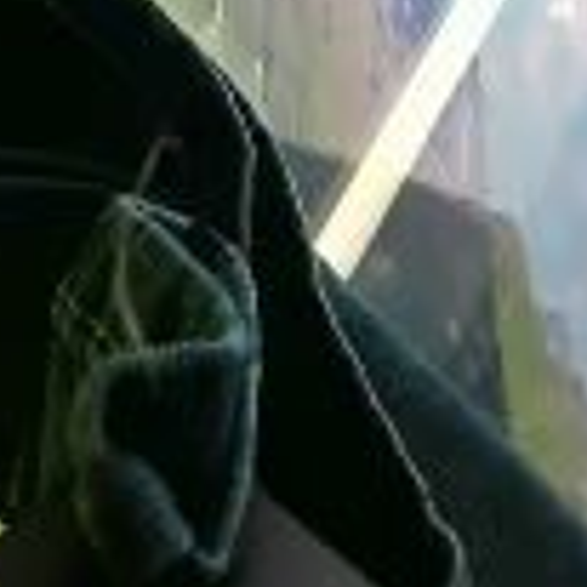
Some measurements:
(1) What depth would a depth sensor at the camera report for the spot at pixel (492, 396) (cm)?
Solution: 55.6 cm.
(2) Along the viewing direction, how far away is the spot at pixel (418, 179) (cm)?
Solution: That's 50.3 cm.
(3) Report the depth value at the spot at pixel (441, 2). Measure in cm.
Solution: About 50.4 cm from the camera.
